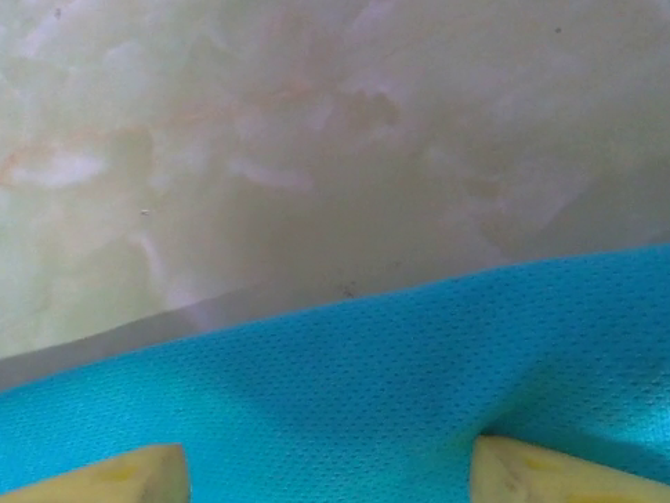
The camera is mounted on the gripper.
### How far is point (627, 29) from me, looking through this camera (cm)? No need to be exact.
Point (627, 29) sits about 9 cm away.

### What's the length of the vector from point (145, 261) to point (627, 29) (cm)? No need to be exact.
roughly 10 cm

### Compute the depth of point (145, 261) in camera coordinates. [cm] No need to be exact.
It's 12 cm away.

